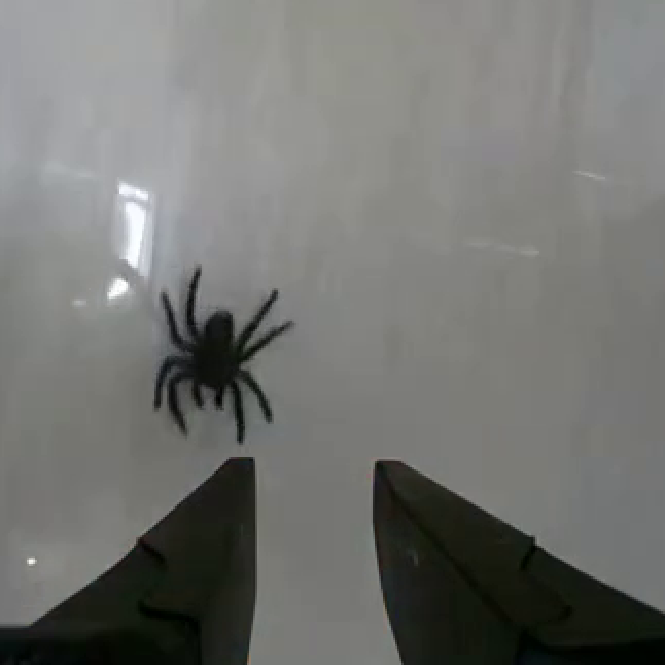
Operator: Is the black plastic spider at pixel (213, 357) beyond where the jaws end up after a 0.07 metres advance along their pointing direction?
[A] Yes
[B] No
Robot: B
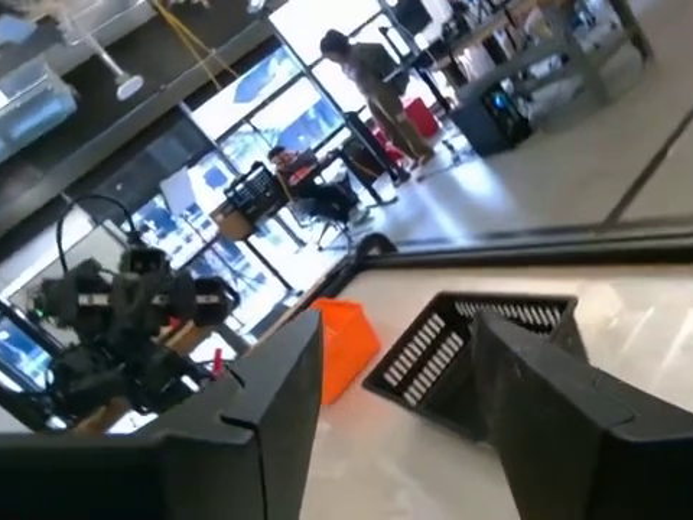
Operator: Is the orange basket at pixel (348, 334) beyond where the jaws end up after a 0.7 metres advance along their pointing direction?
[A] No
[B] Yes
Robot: A
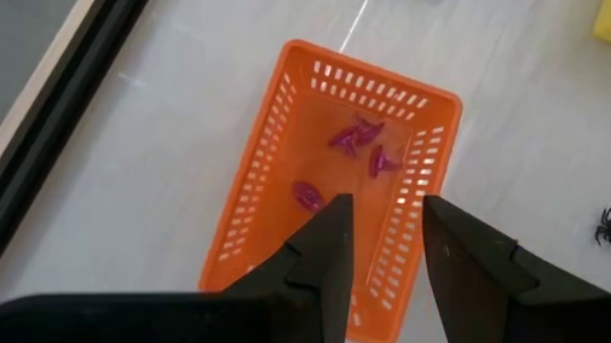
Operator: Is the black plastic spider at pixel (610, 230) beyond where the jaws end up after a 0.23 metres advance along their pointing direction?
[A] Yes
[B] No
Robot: B
